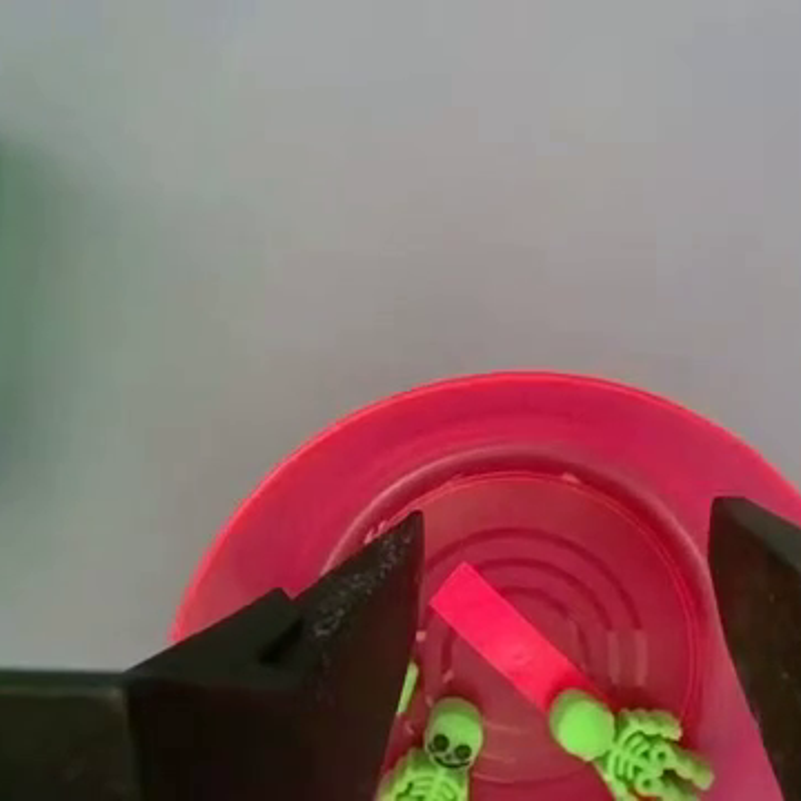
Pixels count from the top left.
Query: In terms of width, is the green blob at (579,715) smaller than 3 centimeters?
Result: Yes.
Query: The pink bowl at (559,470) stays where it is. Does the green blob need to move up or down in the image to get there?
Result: Up.
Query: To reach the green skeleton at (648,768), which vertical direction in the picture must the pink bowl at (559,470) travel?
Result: Down.
